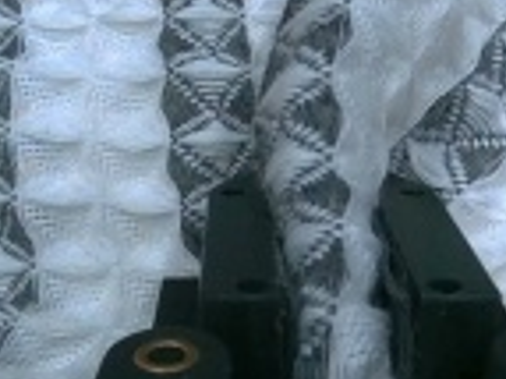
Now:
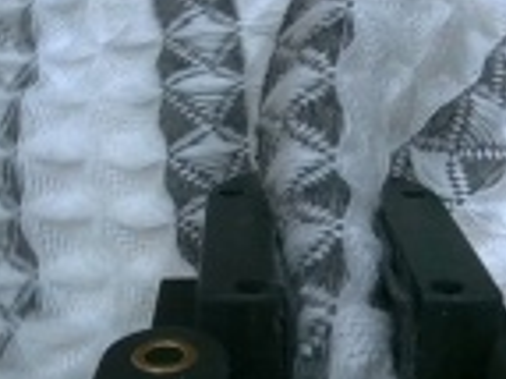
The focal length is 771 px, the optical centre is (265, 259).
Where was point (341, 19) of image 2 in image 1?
moved
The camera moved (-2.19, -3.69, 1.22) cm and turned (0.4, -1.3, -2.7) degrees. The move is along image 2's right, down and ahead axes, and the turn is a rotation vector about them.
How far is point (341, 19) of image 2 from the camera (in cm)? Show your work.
Same point in image 1: it moved, so can't triangulate
Depth ≈ 10.5 cm
